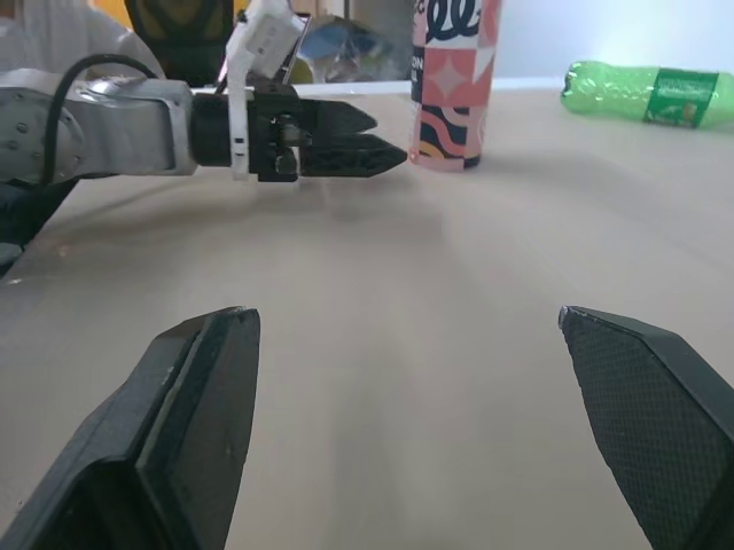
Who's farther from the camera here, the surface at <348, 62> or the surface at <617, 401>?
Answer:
The surface at <348, 62>.
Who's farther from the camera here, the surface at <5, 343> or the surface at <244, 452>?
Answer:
The surface at <5, 343>.
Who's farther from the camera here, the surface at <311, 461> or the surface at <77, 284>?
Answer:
The surface at <77, 284>.
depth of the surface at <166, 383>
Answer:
6.3 centimeters.
